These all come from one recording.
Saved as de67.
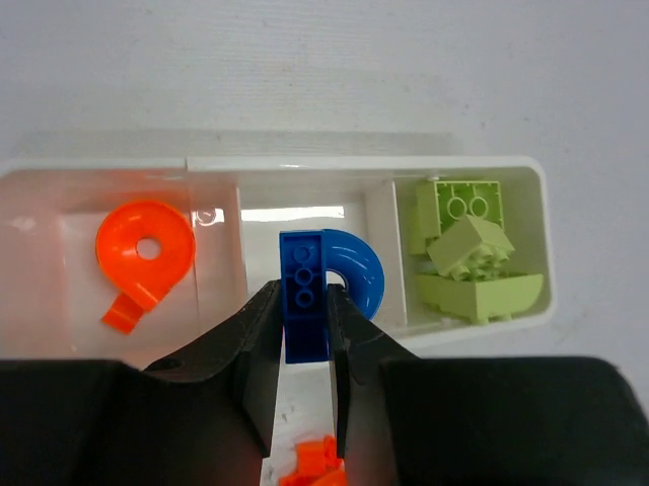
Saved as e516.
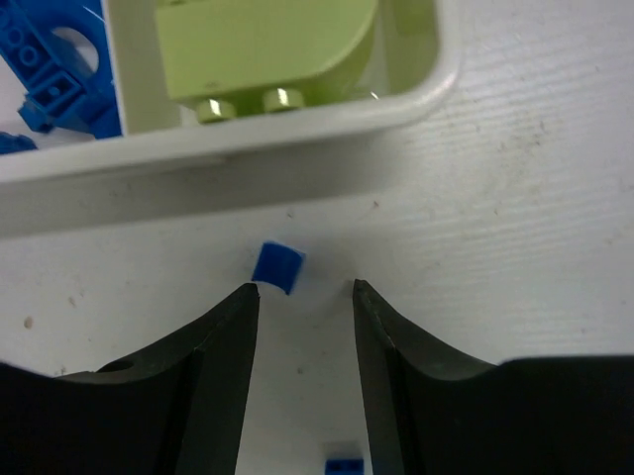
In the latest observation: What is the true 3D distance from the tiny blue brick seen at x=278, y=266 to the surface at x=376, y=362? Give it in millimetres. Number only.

78

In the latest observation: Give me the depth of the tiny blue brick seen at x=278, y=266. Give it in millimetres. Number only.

153

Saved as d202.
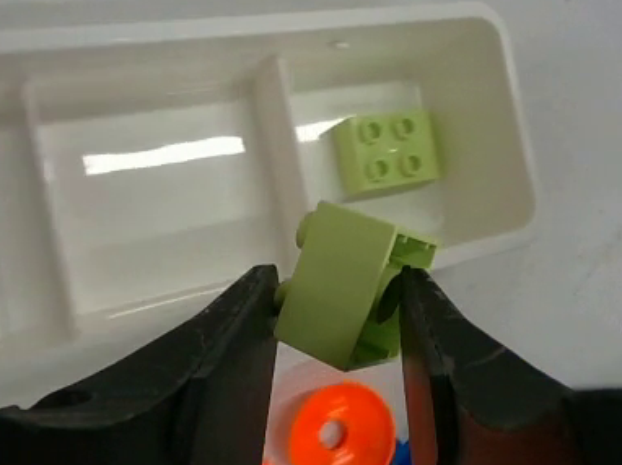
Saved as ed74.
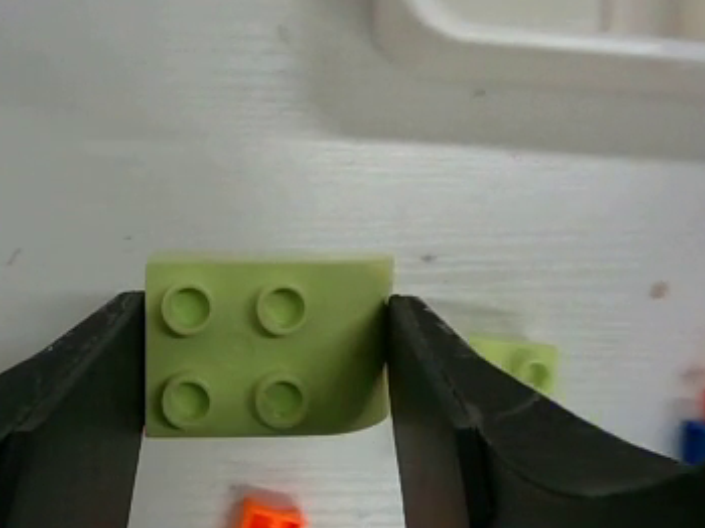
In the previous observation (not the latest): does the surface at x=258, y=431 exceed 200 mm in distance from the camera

no

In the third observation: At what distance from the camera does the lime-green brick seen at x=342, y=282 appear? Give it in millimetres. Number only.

143

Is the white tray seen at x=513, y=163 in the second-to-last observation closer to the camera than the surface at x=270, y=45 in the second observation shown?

no

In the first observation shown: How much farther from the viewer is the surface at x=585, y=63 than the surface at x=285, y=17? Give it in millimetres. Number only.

84

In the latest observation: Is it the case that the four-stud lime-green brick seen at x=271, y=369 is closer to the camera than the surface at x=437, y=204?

yes

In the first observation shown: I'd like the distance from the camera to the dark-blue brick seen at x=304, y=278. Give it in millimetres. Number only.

145

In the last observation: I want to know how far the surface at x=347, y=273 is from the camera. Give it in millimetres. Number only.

142

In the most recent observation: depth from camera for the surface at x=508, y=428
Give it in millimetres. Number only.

86

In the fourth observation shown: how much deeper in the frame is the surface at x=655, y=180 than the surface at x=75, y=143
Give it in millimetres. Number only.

34

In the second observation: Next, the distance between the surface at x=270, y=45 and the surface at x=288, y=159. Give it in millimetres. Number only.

71

